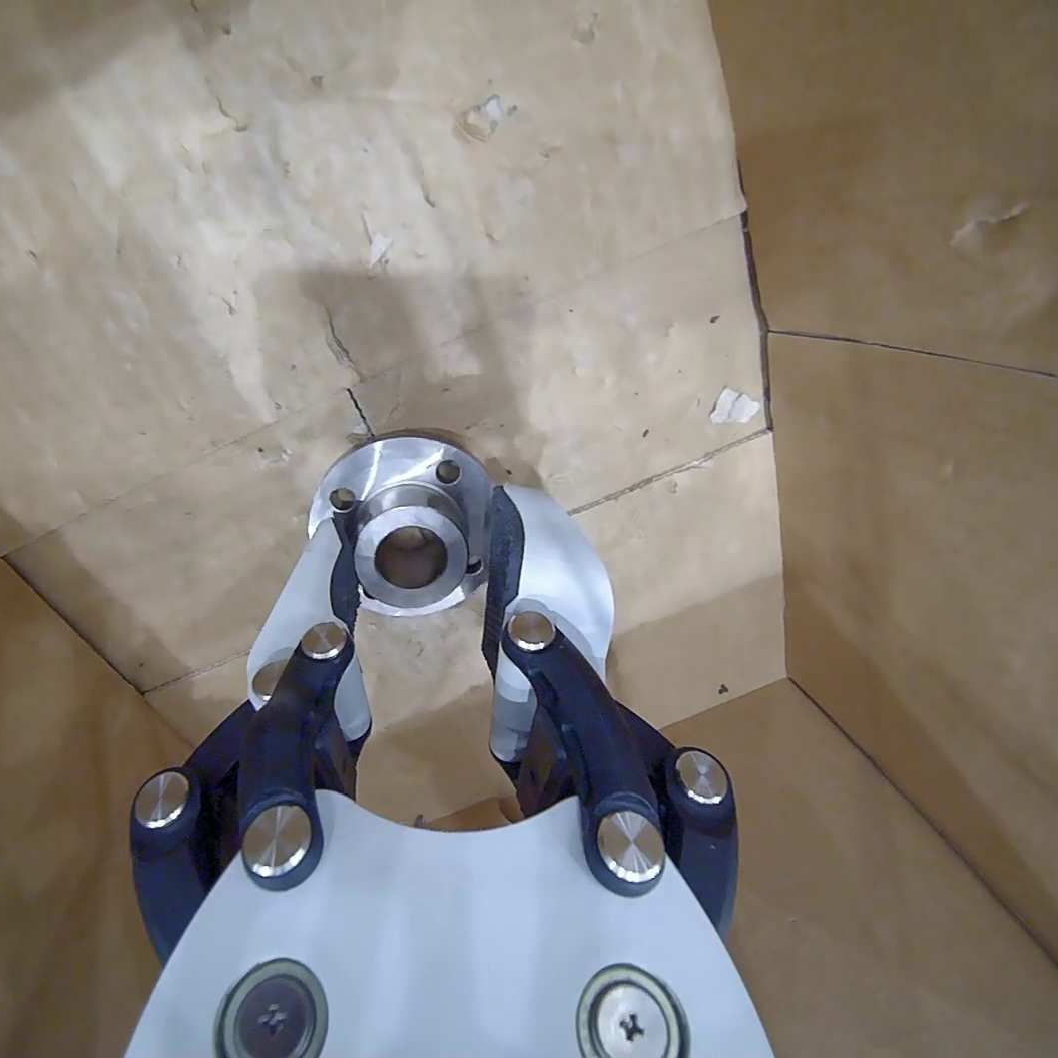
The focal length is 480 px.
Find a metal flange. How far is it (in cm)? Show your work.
Pixel: (408, 536)
Edge pixels: (393, 615), (405, 435)
Apparent span = √((405 - 393)² + (615 - 435)²) = 180 px
Actual span ≈ 4.9 cm
Distance from the camera = focal length × actual span / apparent span = 480 × 4.9 / 180 = 13.1 cm
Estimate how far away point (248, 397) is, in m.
0.122
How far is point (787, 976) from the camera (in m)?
0.123
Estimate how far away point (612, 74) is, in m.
0.098
